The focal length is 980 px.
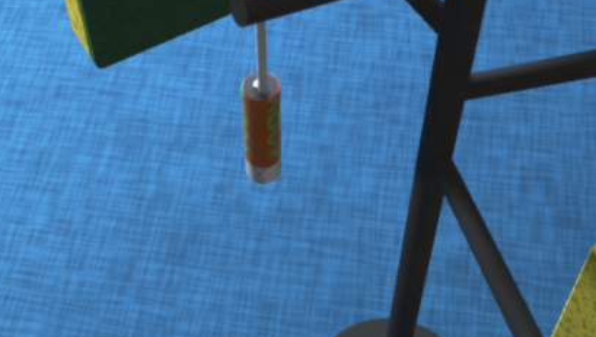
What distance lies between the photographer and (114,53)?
18.27 inches

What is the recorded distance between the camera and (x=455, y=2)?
0.379 meters

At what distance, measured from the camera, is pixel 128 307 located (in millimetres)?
700

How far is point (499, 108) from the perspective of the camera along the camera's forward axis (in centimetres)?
81.7

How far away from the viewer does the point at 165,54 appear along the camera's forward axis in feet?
2.805

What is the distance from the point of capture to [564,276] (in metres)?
0.720

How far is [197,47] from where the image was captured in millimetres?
860

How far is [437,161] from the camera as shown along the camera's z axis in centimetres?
44.9

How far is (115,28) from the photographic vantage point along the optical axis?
0.454 meters

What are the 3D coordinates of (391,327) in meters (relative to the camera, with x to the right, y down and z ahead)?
(0.055, 0.094, 0.584)
